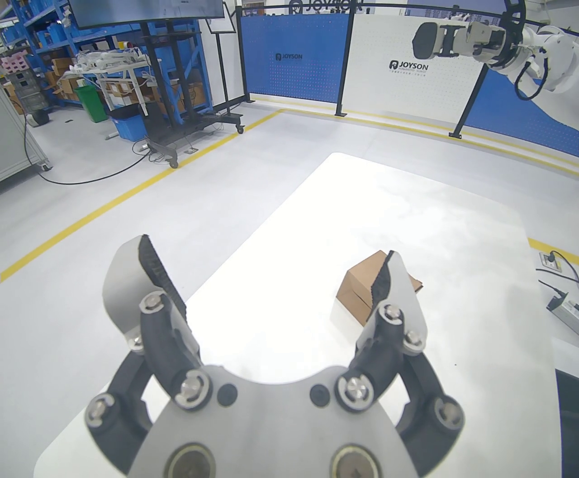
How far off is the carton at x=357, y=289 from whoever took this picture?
It's about 326 millimeters away.
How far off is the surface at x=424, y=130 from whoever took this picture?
It's about 2558 millimeters away.
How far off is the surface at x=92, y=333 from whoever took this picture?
It's about 938 millimeters away.
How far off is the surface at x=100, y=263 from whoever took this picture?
It's about 1227 millimeters away.
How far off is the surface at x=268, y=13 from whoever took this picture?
It's about 2661 millimeters away.
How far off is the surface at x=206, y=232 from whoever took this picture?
It's about 1392 millimeters away.
